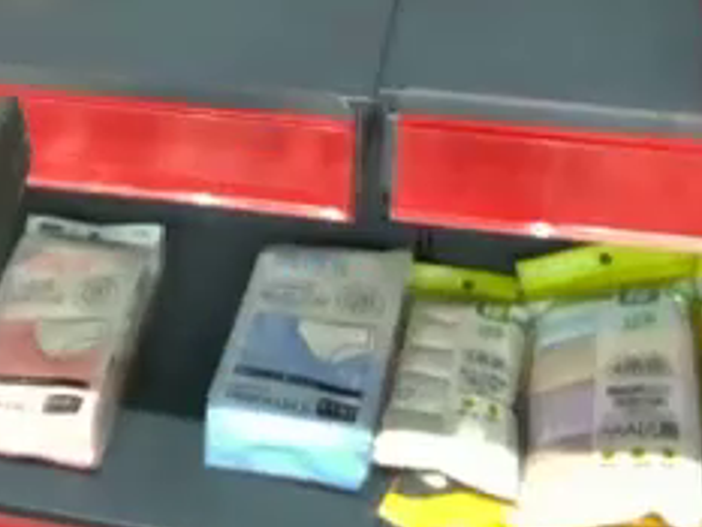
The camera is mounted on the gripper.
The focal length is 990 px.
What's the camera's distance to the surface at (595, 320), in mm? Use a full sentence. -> The surface at (595, 320) sits 732 mm from the camera.
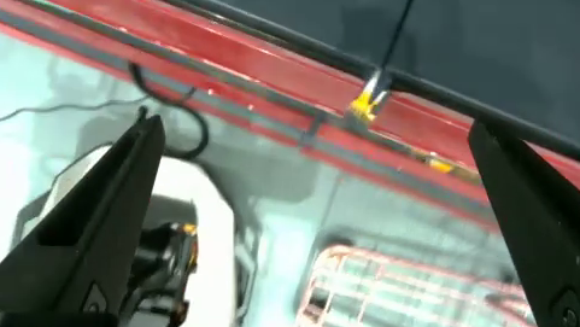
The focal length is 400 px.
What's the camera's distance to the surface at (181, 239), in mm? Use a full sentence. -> The surface at (181, 239) sits 1015 mm from the camera.
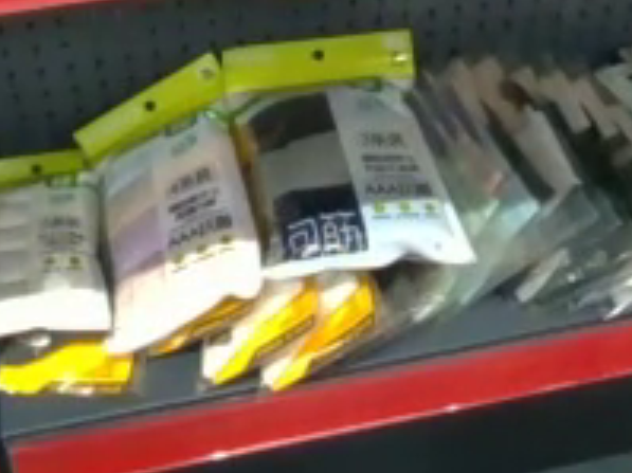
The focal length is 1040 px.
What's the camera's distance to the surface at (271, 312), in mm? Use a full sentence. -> The surface at (271, 312) sits 749 mm from the camera.
